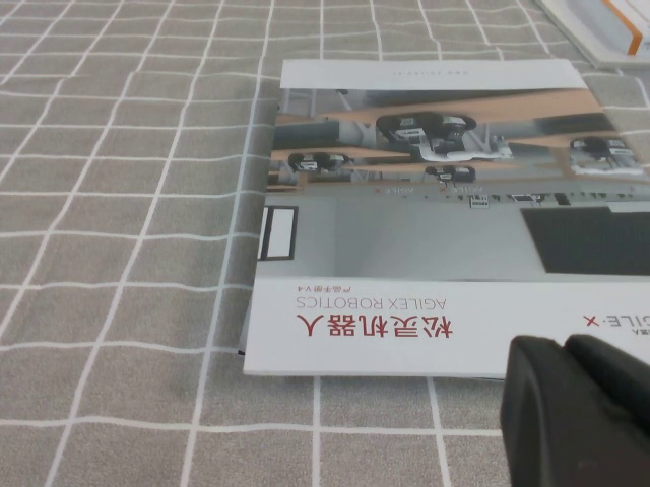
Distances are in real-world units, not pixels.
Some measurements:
Measure how far pixel (308,131) and pixel (606,19) are from each other.

~0.299 meters.

Measure how far pixel (530,15) and pixel (143,220) are from each other.

~0.395 meters.

Measure how far pixel (183,52) and pixel (53,212) are from each other.

~0.215 meters.

camera to pixel (143,220) distance pls

~0.351 meters.

Now determine: pixel (398,121) or pixel (183,52), which is farther from the camera?

Pixel (183,52).

distance camera pixel (530,15)

~0.550 meters.

